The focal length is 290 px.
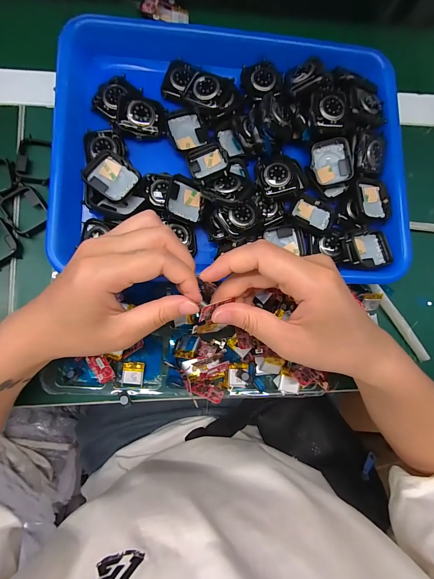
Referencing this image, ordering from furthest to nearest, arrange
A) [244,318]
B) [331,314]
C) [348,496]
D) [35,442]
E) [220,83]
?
[35,442]
[348,496]
[220,83]
[244,318]
[331,314]

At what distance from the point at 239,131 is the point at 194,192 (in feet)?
0.231

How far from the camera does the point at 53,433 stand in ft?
2.448

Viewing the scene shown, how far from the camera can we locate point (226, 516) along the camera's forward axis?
0.225m

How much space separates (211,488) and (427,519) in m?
0.170

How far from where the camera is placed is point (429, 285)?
0.307 m

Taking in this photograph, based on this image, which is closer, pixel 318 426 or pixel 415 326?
pixel 415 326

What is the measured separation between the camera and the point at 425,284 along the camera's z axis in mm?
307

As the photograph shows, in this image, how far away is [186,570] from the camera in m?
0.180

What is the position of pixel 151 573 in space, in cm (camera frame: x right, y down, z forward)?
(-4.0, 17.3, 17.6)

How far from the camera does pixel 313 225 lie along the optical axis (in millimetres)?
279

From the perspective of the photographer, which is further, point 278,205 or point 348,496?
point 348,496

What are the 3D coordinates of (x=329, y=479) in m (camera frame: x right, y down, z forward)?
(0.139, 0.235, 0.356)

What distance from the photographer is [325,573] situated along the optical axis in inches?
7.09

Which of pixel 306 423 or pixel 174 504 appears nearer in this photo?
pixel 174 504

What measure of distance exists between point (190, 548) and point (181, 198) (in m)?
0.268

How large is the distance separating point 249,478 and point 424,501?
0.141m

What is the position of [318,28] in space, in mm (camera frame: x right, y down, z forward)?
(585, -1506, 1663)

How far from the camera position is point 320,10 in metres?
1.602

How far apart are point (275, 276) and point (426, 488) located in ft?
0.766

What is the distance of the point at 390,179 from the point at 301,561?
32.3 centimetres

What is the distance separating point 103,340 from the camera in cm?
18.2

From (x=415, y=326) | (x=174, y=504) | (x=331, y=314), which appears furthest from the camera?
(x=415, y=326)
